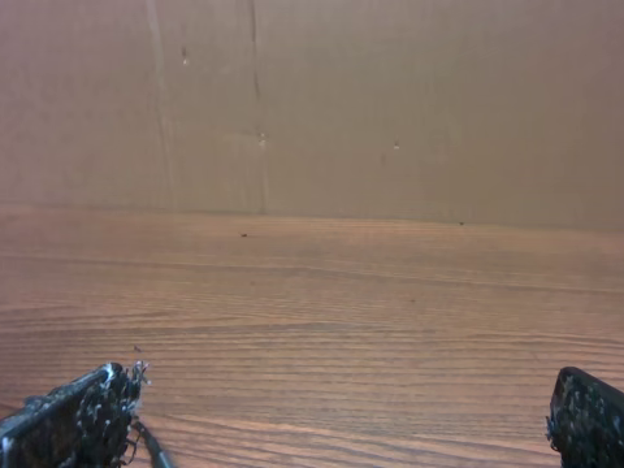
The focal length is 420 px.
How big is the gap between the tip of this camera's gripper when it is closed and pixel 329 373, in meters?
0.268

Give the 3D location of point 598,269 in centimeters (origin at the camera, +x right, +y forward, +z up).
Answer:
(34.4, 47.5, -4.3)

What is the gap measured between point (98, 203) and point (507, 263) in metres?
0.620

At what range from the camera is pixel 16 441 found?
66 mm

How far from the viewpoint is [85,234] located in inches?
24.20

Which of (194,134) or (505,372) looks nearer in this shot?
(505,372)

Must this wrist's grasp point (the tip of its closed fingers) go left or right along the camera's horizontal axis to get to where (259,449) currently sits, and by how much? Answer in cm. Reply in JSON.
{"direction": "left", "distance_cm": 4.4}

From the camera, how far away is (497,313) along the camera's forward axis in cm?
41.1

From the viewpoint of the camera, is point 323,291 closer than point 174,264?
Yes

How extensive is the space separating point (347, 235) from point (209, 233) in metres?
0.191

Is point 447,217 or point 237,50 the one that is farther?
point 447,217

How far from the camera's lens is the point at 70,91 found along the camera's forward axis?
0.634m

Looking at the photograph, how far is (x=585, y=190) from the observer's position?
56.1cm

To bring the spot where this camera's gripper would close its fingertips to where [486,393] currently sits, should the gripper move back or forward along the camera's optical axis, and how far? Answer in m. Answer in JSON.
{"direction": "forward", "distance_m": 0.227}

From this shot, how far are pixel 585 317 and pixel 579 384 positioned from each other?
38.9 cm

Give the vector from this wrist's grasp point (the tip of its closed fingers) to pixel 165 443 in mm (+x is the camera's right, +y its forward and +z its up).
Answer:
(-108, 206, -111)

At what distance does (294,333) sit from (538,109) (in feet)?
1.402

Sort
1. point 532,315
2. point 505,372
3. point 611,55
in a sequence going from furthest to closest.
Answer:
point 611,55 → point 532,315 → point 505,372

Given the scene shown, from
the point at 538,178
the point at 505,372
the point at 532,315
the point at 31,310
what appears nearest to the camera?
the point at 505,372

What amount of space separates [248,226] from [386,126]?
241 millimetres

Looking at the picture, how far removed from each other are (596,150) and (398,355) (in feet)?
1.368

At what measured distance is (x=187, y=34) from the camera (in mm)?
574

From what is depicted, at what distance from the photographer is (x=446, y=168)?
0.584 meters

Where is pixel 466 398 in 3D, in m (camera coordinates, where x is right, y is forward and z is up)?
(0.120, 0.319, -0.128)

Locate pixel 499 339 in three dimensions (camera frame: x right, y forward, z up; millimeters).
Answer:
(174, 376, -98)

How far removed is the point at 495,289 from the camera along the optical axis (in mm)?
448

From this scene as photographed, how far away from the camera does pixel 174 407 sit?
0.328m
